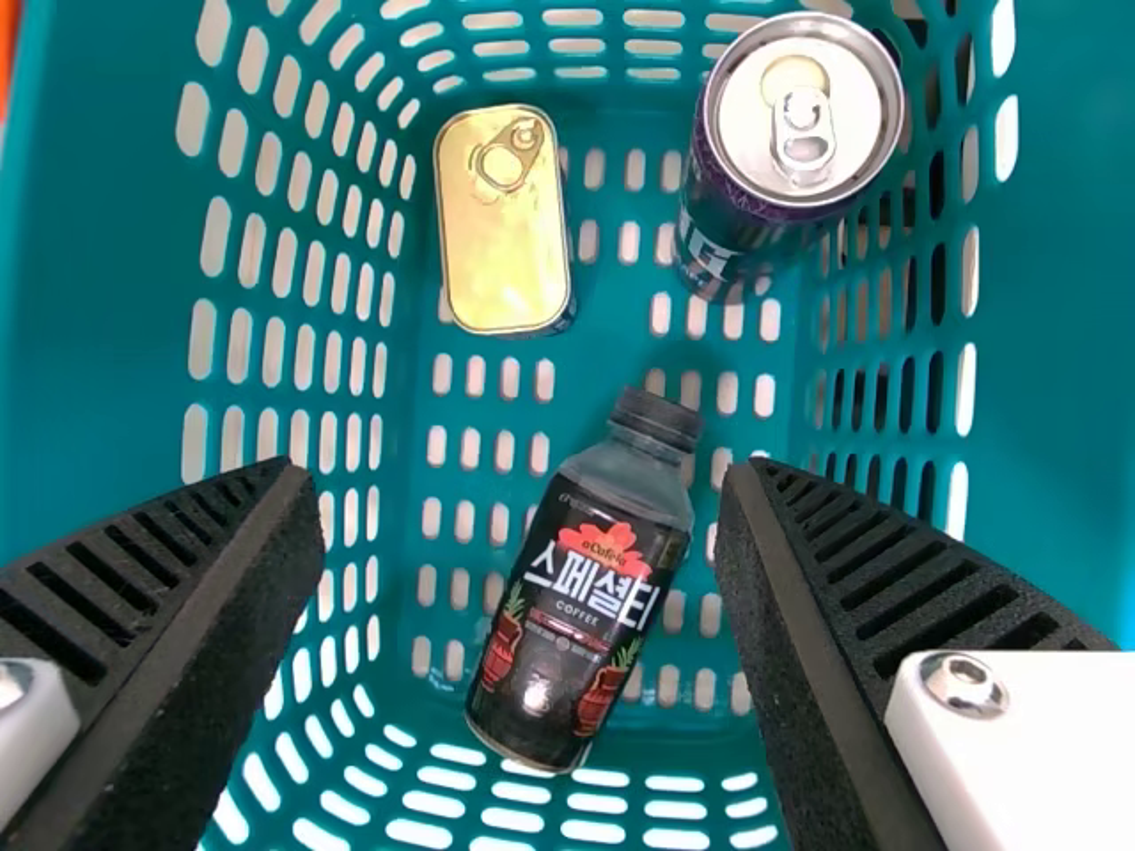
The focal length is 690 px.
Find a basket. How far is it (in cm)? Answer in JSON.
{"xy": [222, 302], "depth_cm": 22.7}
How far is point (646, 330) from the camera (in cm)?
34.7
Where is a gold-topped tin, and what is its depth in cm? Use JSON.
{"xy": [506, 257], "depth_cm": 30.4}
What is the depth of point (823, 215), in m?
0.197
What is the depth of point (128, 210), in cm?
18.9
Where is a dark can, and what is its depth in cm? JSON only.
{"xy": [798, 116], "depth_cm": 19.2}
